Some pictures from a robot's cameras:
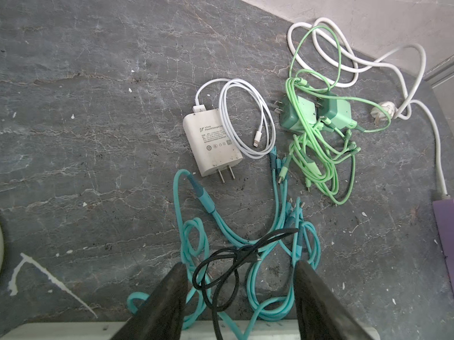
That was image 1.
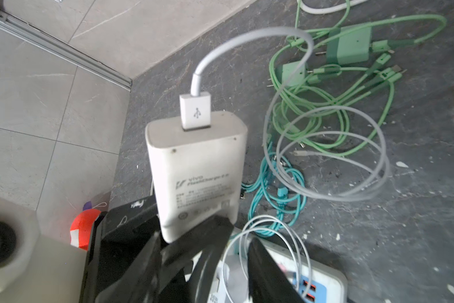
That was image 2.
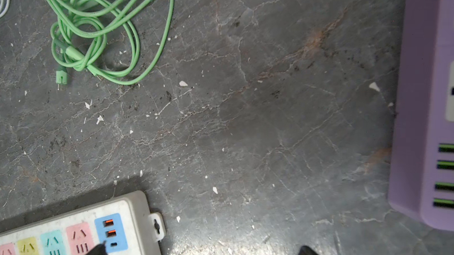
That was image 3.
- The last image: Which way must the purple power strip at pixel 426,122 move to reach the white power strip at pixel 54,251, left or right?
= left
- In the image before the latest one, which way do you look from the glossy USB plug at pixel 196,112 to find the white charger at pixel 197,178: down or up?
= down
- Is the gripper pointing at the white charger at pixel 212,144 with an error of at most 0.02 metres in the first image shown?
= No
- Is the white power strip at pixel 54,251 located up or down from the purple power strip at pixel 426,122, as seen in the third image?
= down
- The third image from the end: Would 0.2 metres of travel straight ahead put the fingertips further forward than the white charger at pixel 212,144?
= Yes
